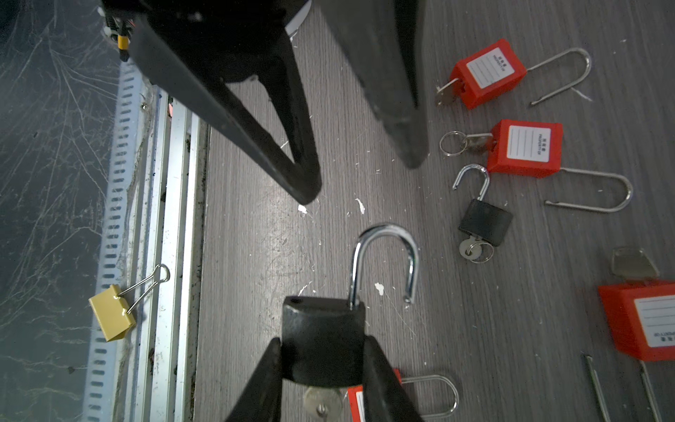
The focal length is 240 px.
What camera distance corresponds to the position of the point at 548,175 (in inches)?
8.13

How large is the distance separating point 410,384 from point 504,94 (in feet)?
0.865

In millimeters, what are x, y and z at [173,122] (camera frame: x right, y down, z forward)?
(-187, -107, 300)

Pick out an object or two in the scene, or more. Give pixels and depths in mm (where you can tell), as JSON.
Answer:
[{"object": "chrome shackle", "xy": [387, 227]}, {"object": "steel key", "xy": [323, 402], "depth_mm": 99}, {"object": "woodgrain desk", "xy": [256, 256], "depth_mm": 253}]

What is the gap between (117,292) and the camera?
266mm

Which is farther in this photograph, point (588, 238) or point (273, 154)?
point (588, 238)

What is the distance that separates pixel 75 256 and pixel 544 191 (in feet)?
1.691

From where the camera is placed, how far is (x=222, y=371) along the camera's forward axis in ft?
0.794

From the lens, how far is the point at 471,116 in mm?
227

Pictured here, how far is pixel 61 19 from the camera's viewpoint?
1.213 ft

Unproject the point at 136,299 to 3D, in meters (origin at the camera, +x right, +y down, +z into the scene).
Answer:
(-0.210, 0.092, 0.268)

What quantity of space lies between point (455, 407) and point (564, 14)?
1.134 feet

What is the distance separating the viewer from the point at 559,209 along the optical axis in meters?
0.201

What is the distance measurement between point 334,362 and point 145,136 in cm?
34.4

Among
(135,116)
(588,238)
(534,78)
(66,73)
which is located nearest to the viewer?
(588,238)

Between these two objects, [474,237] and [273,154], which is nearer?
[273,154]

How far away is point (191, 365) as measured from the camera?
25.4cm

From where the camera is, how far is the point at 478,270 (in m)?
0.207
